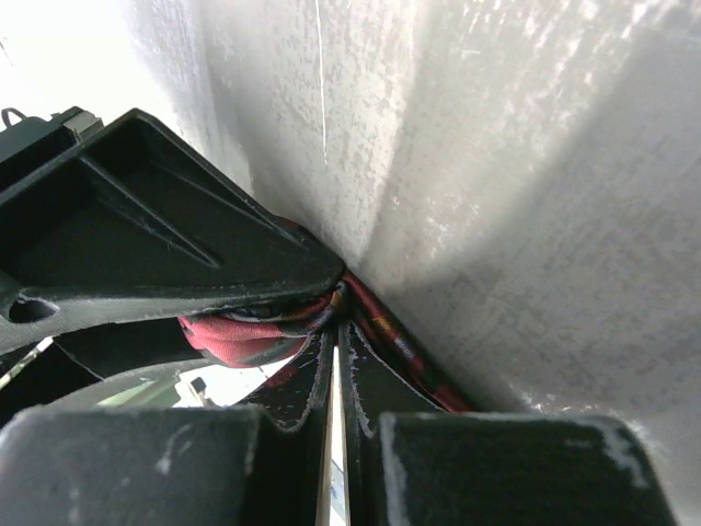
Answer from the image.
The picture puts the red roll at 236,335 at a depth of 0.130 m.
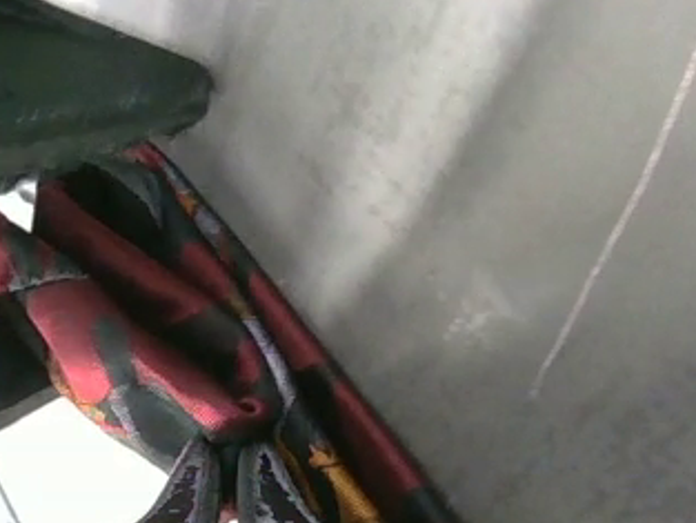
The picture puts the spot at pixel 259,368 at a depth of 0.139 m.
